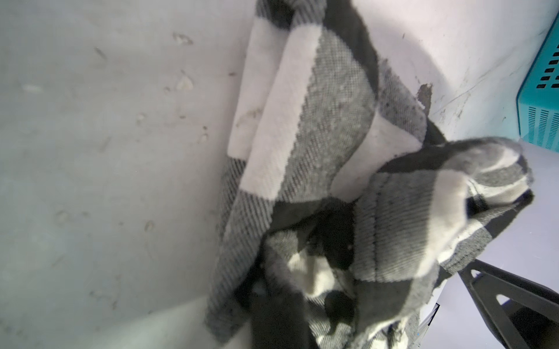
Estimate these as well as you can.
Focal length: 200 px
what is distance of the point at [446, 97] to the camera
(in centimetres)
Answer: Around 16.7 centimeters.
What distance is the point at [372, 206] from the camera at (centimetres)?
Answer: I'd estimate 8.0 centimeters.
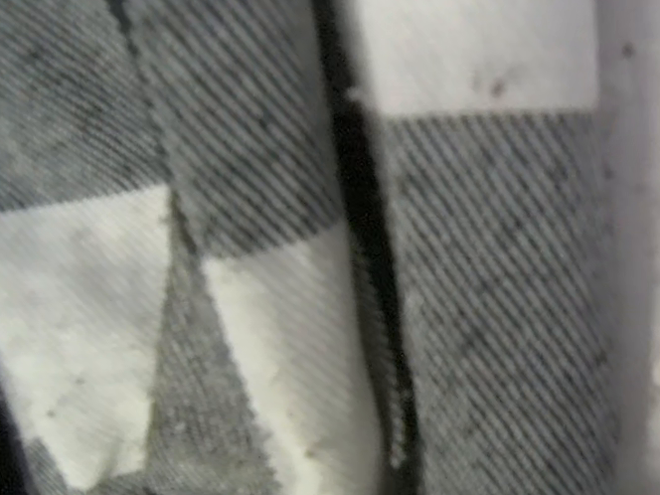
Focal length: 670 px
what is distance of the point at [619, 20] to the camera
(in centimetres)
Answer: Around 5.8 centimeters.
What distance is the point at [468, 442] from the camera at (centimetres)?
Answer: I'd estimate 6.5 centimeters.
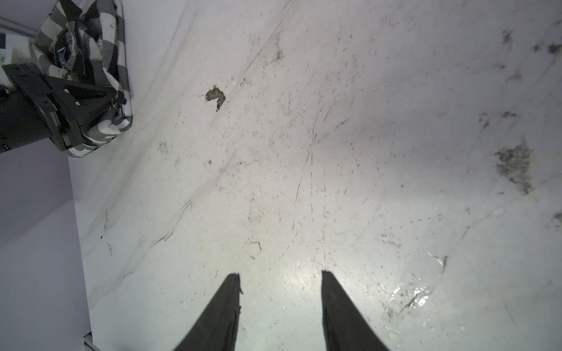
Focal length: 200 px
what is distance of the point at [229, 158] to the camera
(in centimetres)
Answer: Around 22.8 centimeters.
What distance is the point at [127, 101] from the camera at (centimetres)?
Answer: I'd estimate 32.0 centimeters.
